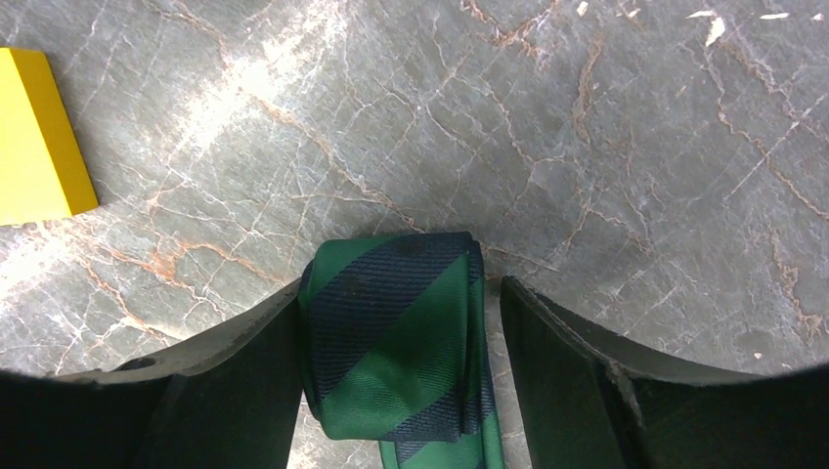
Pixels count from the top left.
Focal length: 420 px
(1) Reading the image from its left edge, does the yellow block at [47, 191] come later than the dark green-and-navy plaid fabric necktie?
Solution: no
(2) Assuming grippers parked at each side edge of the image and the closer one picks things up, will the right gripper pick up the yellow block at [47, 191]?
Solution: no
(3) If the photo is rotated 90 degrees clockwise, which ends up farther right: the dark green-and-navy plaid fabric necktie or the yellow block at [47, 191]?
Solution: the yellow block
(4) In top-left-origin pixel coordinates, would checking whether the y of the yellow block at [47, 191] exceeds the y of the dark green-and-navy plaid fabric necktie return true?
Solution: no
